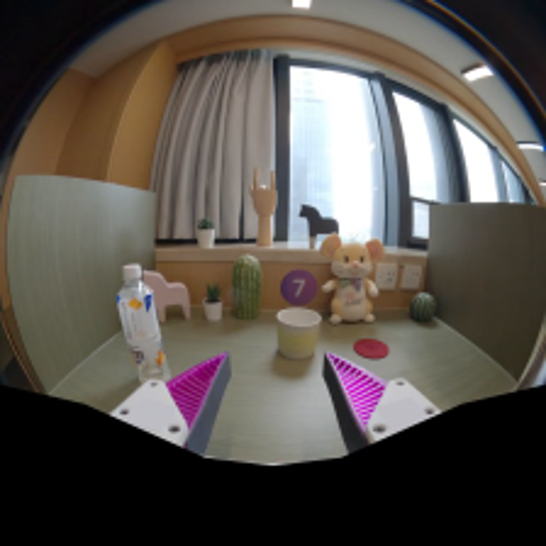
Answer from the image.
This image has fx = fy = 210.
Question: Any cactus in view? Answer yes or no.
Answer: yes

Question: Quick one: depth of the plush toy seen at (354, 281) in millimeters?
Answer: 579mm

Question: At which pixel can you see the pale cup, and how far away, in millimeters?
Answer: (298, 335), 402mm

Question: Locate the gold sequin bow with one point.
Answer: no gold sequin bow visible

Question: Report the depth value at point (149, 257). (Unit: millimeters)
Answer: 637mm

Question: From where this photo was taken, how far away is the table seen at (269, 420) in millimeters?
Answer: 258mm

Question: What's the depth of point (293, 147) in this frame in millimeters?
Answer: 1156mm

